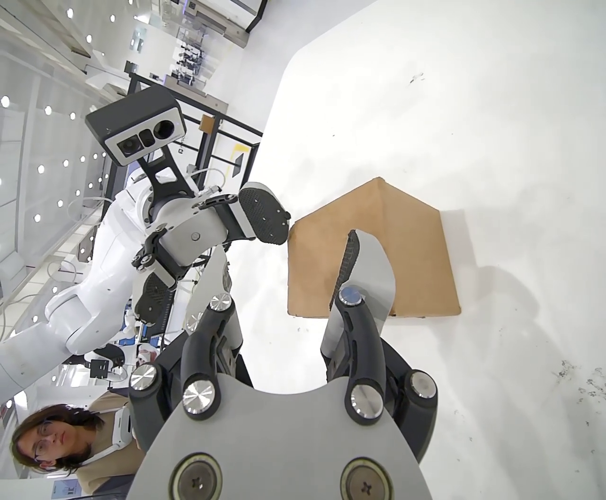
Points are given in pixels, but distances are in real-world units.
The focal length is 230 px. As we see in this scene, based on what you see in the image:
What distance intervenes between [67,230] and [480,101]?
6.818 metres

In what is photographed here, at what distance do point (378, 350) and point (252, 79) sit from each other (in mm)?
3581

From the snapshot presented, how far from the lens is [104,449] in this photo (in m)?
0.863

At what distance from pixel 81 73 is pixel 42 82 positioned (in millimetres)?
671

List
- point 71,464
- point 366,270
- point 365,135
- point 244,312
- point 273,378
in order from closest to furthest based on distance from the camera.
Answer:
point 366,270 < point 365,135 < point 273,378 < point 244,312 < point 71,464

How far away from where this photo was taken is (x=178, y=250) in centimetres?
20.6

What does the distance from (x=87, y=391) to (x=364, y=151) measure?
5.532 meters

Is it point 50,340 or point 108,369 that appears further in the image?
point 108,369

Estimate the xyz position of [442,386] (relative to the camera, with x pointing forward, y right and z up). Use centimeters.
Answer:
(15.2, 11.3, -10.2)

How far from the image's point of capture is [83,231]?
16.105 feet

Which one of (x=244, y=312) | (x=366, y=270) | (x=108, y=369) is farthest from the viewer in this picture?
(x=108, y=369)

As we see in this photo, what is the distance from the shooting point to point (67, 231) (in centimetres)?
488.8

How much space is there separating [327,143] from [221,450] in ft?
1.126

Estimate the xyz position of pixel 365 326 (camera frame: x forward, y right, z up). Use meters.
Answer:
(0.072, 0.025, -0.027)

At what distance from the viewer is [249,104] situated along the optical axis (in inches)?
110.16

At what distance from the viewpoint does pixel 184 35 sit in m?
3.525

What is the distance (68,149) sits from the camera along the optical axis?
173.52 inches

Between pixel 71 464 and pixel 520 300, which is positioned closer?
pixel 520 300

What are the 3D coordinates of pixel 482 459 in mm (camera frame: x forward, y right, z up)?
(122, 124, -133)

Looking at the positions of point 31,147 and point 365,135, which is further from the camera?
point 31,147

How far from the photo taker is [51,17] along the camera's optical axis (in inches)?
112.63

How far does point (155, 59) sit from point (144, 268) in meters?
5.303

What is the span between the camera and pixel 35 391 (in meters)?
3.699
